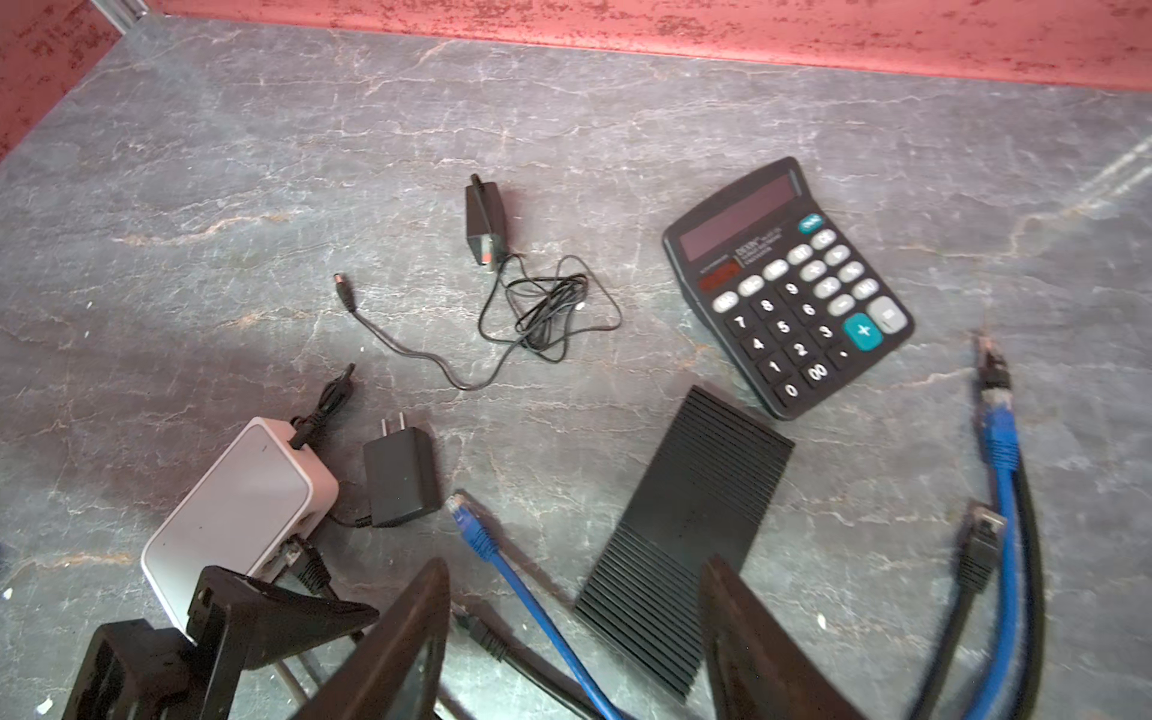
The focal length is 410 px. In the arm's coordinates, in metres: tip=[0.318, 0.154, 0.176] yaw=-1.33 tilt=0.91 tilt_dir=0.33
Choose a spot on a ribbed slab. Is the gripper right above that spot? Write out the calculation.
Ribbed slab: pixel (686, 530)
Where the gripper would land: (595, 564)
Error right in the picture ≈ 0.049 m
Error up in the picture ≈ 0.017 m
Picture right, in the arm's axes = (cos(yaw), sin(yaw)) = (cos(-1.33), sin(-1.33)) = (0.238, -0.971)
Picture up, in the arm's axes = (-sin(yaw), cos(yaw)) = (0.971, 0.238)
Move = error right * picture right + error up * picture up = 0.049 * (0.238, -0.971) + 0.017 * (0.971, 0.238) = (0.028, -0.044) m
New position = tip + move = (0.318, 0.154) + (0.028, -0.044) = (0.346, 0.110) m
Distance to move = sqrt(0.028^2 + (-0.044)^2) = 0.052 m
Lined up (within 0.02 m)? 0.052 >= 0.02, so no
